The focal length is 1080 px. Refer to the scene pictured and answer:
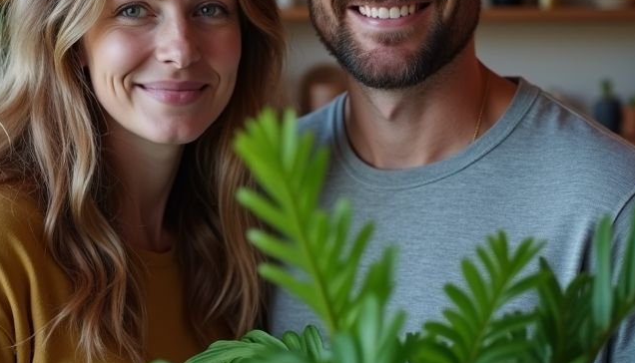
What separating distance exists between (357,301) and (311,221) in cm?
7

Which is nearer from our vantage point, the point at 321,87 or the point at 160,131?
the point at 160,131

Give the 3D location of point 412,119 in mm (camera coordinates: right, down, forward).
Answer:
(147, -97, 1686)

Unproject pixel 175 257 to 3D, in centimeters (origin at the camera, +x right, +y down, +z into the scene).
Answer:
(-23, 12, 176)

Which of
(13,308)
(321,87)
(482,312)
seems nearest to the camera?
(482,312)

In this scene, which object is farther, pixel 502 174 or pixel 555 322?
pixel 502 174

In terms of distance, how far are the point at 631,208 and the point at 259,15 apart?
0.62 metres

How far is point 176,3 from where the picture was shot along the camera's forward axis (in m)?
1.54

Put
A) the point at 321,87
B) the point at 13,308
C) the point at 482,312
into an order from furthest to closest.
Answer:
the point at 321,87 → the point at 13,308 → the point at 482,312

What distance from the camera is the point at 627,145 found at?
5.21 feet

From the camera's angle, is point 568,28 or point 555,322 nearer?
point 555,322

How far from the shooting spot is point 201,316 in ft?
5.63

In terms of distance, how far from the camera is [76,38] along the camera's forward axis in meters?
1.54

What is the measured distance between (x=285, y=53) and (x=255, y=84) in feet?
0.25

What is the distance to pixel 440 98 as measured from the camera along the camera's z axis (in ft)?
5.50

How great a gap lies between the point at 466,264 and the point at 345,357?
0.11m

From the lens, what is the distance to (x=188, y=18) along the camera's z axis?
1.56 m

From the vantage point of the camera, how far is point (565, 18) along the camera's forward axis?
4.17 metres

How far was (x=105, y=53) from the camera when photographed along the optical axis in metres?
1.55

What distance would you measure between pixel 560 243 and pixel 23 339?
74 centimetres

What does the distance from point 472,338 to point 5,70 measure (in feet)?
3.81

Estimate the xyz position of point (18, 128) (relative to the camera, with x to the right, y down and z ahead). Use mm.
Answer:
(-451, -80, 1614)

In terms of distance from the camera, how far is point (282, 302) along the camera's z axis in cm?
179
